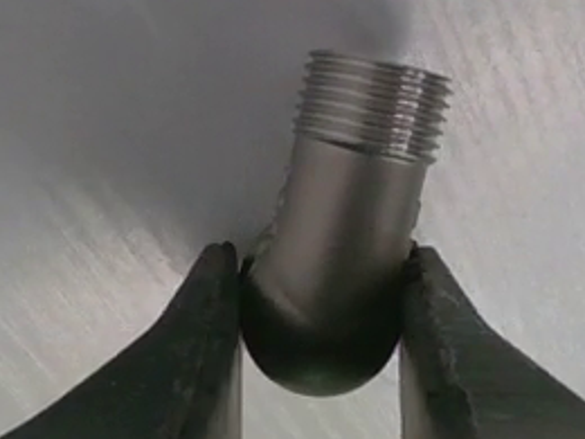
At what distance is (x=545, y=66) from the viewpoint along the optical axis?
137mm

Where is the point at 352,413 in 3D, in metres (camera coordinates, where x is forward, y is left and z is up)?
(0.173, -0.011, -0.034)

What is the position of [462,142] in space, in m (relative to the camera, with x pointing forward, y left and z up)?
(0.143, -0.025, 0.012)

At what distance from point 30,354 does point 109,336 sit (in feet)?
0.042

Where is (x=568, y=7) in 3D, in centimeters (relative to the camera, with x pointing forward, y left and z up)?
(13.2, -3.9, 3.0)

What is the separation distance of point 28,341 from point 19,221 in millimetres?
23

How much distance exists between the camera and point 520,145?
0.474 ft

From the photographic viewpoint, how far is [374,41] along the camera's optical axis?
0.132 m

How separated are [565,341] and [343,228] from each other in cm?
6.4

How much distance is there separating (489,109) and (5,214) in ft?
0.236

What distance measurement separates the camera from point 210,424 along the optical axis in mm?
90

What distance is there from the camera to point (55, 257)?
5.80 inches

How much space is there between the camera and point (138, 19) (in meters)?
0.127

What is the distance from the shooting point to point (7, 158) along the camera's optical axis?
137 millimetres

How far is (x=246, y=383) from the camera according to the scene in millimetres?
165

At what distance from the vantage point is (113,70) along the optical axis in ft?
0.430
